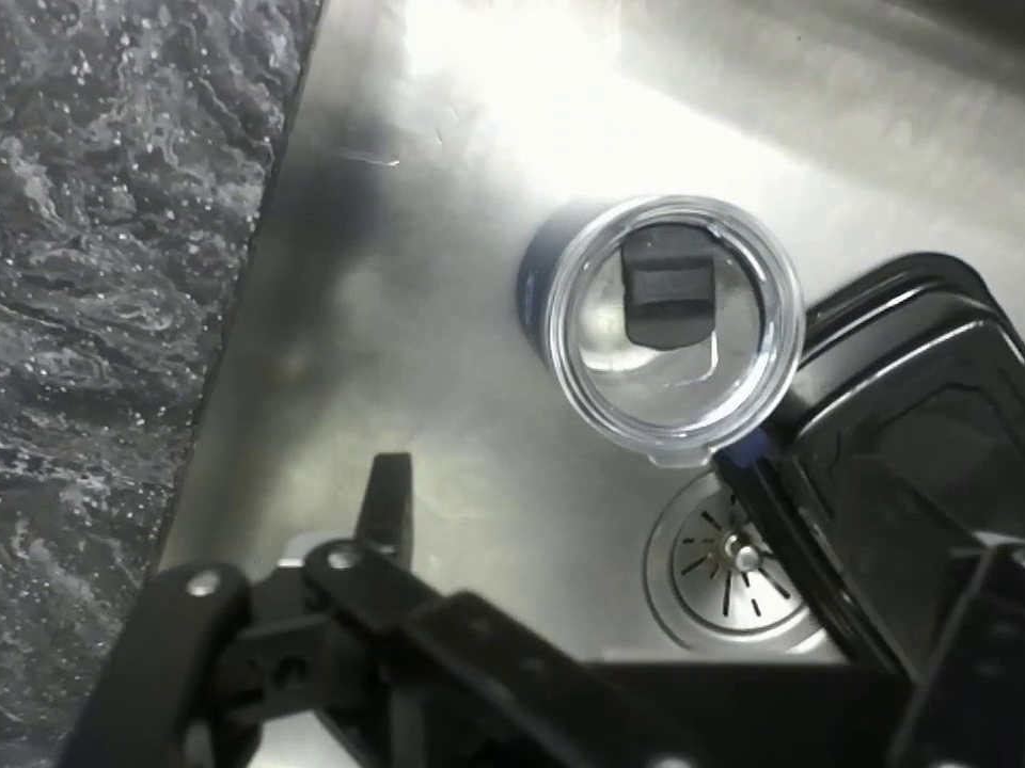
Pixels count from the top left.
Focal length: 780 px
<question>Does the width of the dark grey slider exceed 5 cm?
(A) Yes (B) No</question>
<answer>(B)</answer>
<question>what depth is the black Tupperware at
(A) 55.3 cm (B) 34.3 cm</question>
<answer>(B)</answer>
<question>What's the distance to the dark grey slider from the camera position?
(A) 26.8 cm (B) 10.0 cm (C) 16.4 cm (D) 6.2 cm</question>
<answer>(A)</answer>
